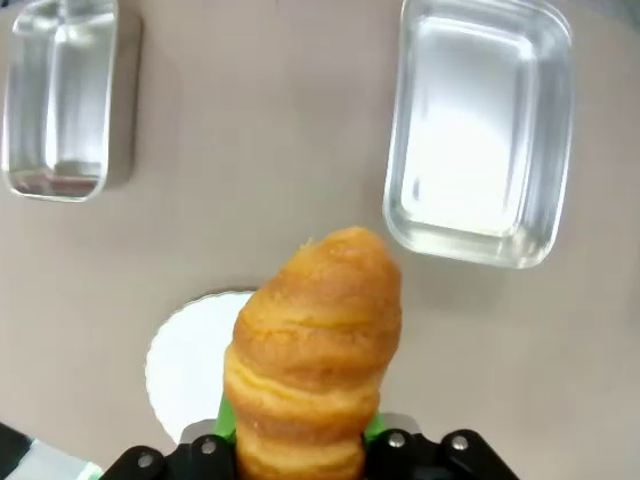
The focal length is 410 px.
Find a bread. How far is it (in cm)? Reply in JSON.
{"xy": [314, 344], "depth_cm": 9.7}
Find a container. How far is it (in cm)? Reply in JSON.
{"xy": [484, 113], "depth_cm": 27.2}
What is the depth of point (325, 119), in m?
0.304
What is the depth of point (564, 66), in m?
0.207
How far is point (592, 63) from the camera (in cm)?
23.1
